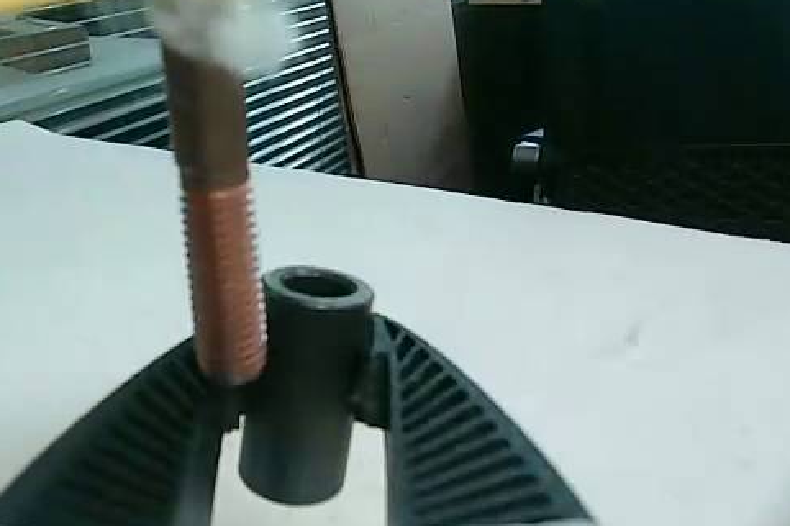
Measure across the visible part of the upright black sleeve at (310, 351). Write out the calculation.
Actual span ≈ 4.0 cm
Edge pixels: (282, 503), (326, 270)
Span in pixels = √((326 - 282)² + (503 - 270)²) = 237 px
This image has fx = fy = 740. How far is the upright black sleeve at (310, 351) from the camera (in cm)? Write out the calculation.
Distance from the camera = focal length · actual span / span in pixels = 740 · 4.0 / 237 = 12.5 cm
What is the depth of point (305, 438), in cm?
12.2
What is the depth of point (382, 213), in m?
0.470
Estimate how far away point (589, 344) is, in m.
0.324
